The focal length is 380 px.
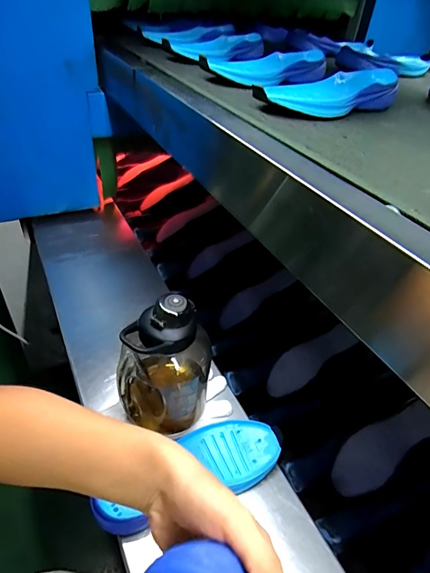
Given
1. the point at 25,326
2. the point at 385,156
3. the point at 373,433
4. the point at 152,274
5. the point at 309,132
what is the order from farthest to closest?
1. the point at 25,326
2. the point at 152,274
3. the point at 373,433
4. the point at 309,132
5. the point at 385,156

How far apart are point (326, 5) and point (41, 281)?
3.767ft

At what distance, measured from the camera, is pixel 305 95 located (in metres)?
0.552

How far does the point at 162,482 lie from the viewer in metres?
0.257

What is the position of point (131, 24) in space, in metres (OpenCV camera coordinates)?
(-0.198, -0.618, 0.887)

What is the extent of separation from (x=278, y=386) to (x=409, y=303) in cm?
28.1

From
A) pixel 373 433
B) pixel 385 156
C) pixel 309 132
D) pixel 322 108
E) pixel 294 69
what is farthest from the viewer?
pixel 294 69

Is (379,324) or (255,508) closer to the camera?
(255,508)

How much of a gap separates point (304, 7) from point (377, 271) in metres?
0.869

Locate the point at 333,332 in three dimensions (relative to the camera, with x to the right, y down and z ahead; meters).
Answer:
(0.233, 0.090, 0.739)

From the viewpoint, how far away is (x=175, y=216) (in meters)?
1.074

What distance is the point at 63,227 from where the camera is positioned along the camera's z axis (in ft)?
3.041

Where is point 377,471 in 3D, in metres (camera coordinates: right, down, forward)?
(0.249, 0.284, 0.576)

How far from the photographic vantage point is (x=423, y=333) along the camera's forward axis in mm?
536

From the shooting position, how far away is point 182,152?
61.2 cm

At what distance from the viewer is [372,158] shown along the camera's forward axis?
43.2 cm

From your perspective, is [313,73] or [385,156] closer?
[385,156]

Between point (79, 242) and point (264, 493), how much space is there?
0.648 metres

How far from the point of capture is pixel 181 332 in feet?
1.590

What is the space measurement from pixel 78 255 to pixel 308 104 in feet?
1.920

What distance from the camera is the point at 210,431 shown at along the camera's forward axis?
571mm

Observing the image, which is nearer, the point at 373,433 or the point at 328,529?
the point at 328,529

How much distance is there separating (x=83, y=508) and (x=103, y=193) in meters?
0.940
